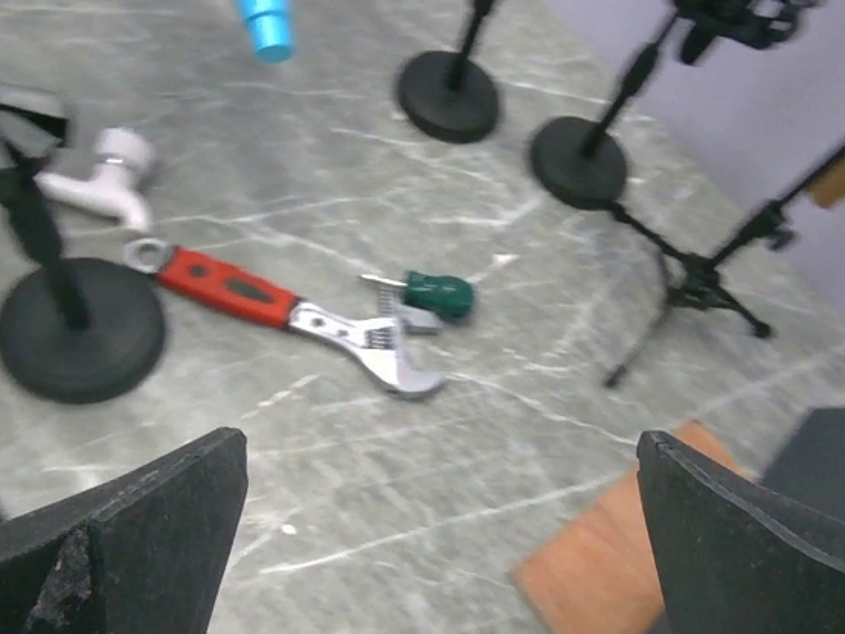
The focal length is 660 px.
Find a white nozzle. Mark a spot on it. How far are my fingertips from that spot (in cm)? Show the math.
Where the fingertips would meet: pixel (437, 438), depth ≈ 14.9 cm
White nozzle: pixel (102, 194), depth ≈ 48.9 cm
Forward = object depth - fingertip depth = 48.9 - 14.9 = 34.0 cm
Right of the fingertips ≈ -26.3 cm
Down from the fingertips ≈ -13.8 cm
Straight-line distance = √(forward² + right² + down²) = √(34.0² + (-26.3)² + (-13.8)²) = 45.1 cm
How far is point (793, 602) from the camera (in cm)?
7.6
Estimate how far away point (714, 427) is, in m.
0.588
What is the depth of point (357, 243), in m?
0.563
